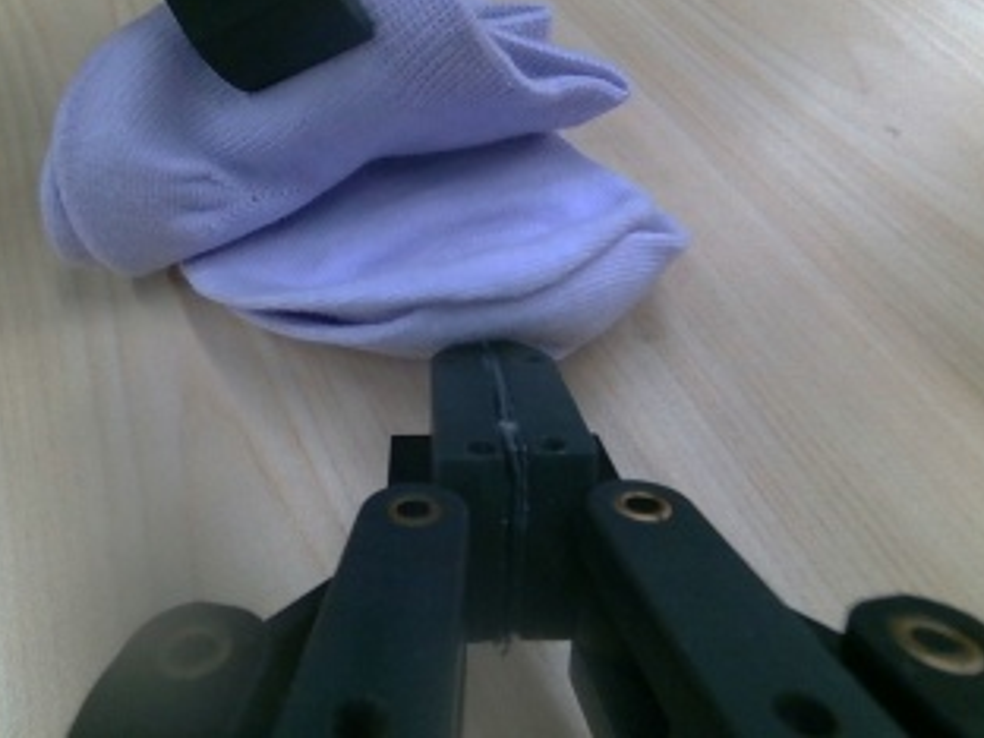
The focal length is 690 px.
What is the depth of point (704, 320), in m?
0.128
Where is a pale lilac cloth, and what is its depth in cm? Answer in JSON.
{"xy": [200, 168], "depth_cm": 11.0}
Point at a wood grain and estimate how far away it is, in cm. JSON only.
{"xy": [61, 458], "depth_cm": 11.3}
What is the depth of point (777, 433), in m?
0.115
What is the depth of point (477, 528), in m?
0.071
